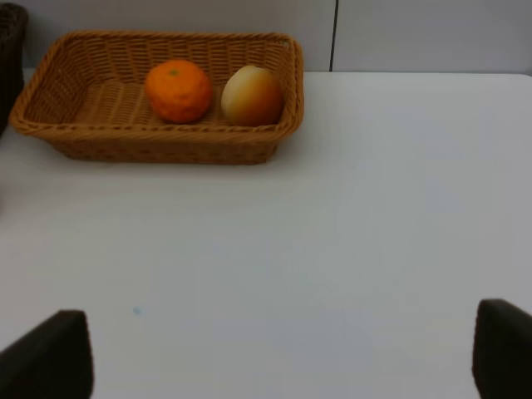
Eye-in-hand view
The distance from the tan basket near column 157, row 149 to the tangerine near column 179, row 91 is 7 centimeters.
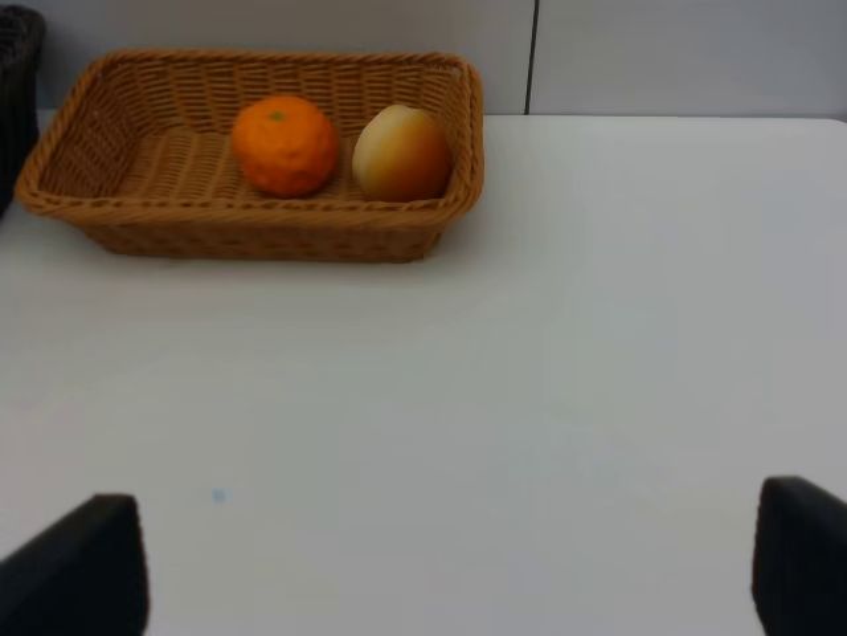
The distance from the tan basket near column 252, row 219 to the tangerine near column 285, row 146 is 9 centimeters.
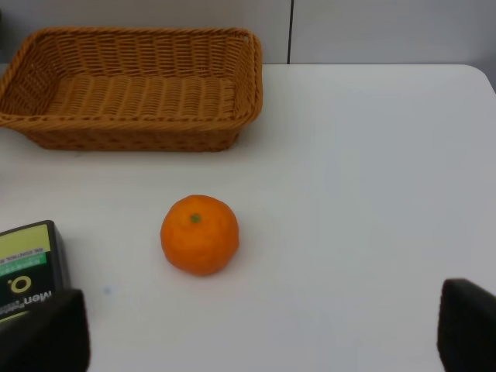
The distance from the light tan basket near column 132, row 132 to the dark flat bottle near column 27, row 267 is 18 centimeters.
